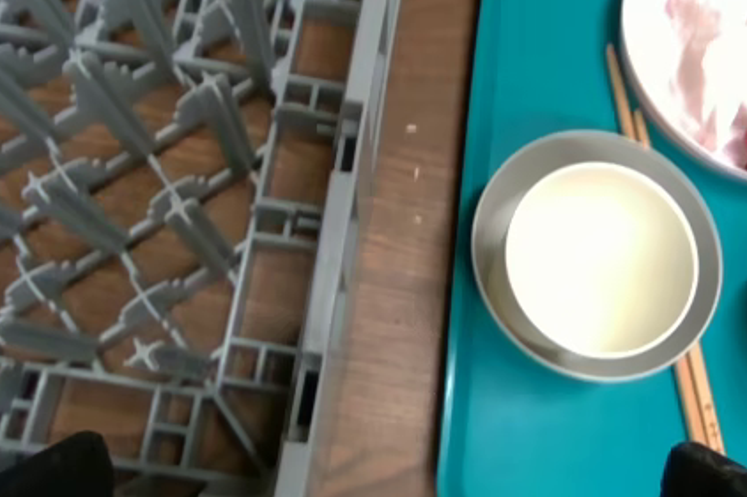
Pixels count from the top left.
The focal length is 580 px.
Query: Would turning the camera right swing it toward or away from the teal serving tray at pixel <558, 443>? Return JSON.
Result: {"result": "toward"}
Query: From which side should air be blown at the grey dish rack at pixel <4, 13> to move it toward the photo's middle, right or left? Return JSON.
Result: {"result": "left"}
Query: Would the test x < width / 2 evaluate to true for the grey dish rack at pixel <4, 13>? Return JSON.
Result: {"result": "yes"}
